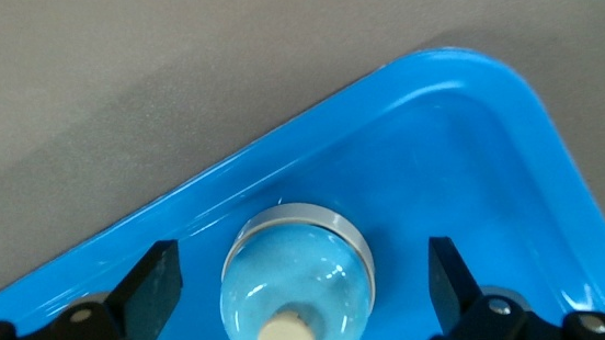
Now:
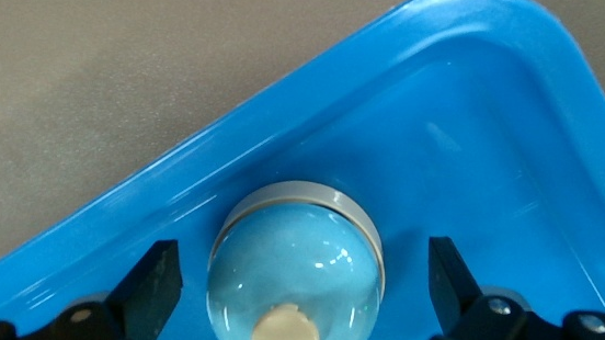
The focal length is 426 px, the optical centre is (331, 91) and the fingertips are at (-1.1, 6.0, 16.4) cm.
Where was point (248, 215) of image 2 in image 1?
[258, 232]
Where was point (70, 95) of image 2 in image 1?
[107, 122]
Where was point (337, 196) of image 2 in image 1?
[335, 219]
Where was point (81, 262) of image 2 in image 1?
[116, 268]
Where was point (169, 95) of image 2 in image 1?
[192, 125]
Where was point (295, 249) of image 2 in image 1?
[297, 264]
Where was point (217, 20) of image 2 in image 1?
[235, 62]
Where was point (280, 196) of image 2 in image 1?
[286, 217]
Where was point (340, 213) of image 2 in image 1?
[337, 234]
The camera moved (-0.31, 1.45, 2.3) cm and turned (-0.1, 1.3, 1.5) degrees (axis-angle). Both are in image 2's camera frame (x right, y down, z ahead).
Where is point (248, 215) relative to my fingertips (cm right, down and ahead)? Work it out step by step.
In image 1: (258, 232)
Lens distortion: small
With the camera's turn undone = (258, 232) rotated by (0.1, -1.3, -1.5) degrees = (252, 234)
Parallax in y = 234 - 215 = 19 px
Pixels from centre = 234 - 91 = 143 px
Depth = (focal length * move down - pixels from centre * move ahead) / parallax = (426 * 1.45 - 143 * 2.3) / 19 = (617.7 - 328.9) / 19 = 288.8 / 19 = 15.2 cm
Right of the camera = (x - centre x) * depth / focal length = (248 - 331) * 15.2 / 426 = -3.0 cm
Down from the camera = (y - centre y) * depth / focal length = (215 - 91) * 15.2 / 426 = 4.4 cm
Offset = (right, down, depth) - fingertips = (-3.0, 4.4, 15.2) - (-1.1, 6.0, 16.4) = (-1.9, -1.6, -1.2) cm
Between the fingers? maybe
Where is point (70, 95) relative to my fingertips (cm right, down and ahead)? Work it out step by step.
In image 1: (107, 122)
Lens distortion: small
With the camera's turn undone = (107, 122) rotated by (0.1, -1.3, -1.5) degrees = (95, 128)
Parallax in y = 128 - 95 = 33 px
Pixels from centre = 128 - 91 = 37 px
Depth = (focal length * move down - pixels from centre * move ahead) / parallax = (426 * 1.45 - 37 * 2.3) / 33 = (617.7 - 85.1) / 33 = 532.6 / 33 = 16.1 cm
Right of the camera = (x - centre x) * depth / focal length = (70 - 331) * 16.1 / 426 = -9.9 cm
Down from the camera = (y - centre y) * depth / focal length = (95 - 91) * 16.1 / 426 = 0.2 cm
Offset = (right, down, depth) - fingertips = (-9.9, 0.2, 16.1) - (-1.1, 6.0, 16.4) = (-8.8, -5.8, -0.3) cm
Between the fingers? no
